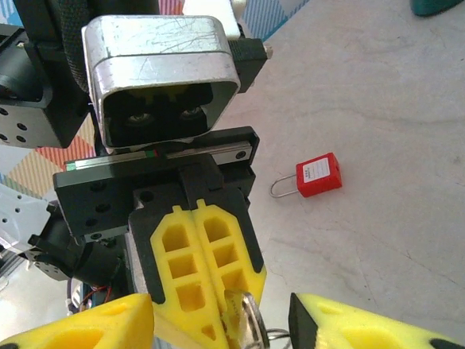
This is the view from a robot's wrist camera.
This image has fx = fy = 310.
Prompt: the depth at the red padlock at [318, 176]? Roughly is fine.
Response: 35 cm

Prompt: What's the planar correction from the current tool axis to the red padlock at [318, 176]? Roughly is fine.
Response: 11 cm right, 7 cm down

